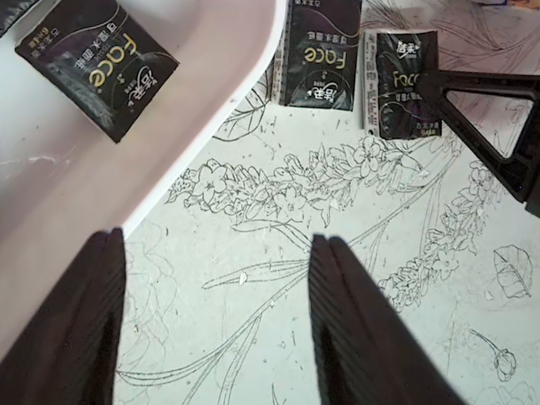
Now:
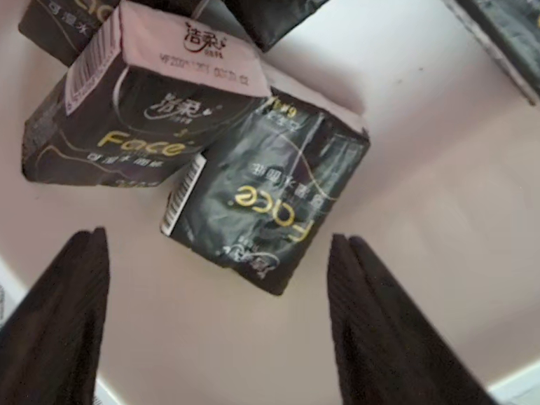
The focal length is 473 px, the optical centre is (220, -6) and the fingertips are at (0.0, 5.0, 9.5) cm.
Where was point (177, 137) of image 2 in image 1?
out of view
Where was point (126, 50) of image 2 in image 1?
out of view
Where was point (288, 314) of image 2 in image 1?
out of view
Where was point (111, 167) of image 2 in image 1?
out of view
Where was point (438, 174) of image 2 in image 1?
[55, 201]
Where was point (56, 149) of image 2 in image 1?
out of view
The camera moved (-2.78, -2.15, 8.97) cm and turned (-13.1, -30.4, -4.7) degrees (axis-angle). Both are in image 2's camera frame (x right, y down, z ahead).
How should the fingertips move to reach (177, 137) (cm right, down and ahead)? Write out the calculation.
Match in image 1: out of view, so can't triangulate
Depth by eye ≈ 13.3 cm
Right of the camera ≈ -1.2 cm
Down from the camera ≈ 3.8 cm
From the fingertips = (right, down, depth) - fingertips = (-1.2, 3.8, 13.3) - (0.0, 5.0, 9.5) = (-1.2, -1.2, 3.8) cm
Would closing now pinch that exact spot? no
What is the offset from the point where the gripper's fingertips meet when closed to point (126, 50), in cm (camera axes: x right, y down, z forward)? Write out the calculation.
Match in image 1: out of view, so can't triangulate
Depth by eye ≈ 11.0 cm
Right of the camera = (x - centre x) · depth / focal length = (126 - 220) · 11.0 / 473 = -2.2 cm
Down from the camera = (y - centre y) · depth / focal length = (50 - (-6)) · 11.0 / 473 = 1.3 cm
From the fingertips = (right, down, depth) - fingertips = (-2.2, 1.3, 11.0) - (0.0, 5.0, 9.5) = (-2.2, -3.7, 1.5) cm
Would closing now pinch that exact spot? no
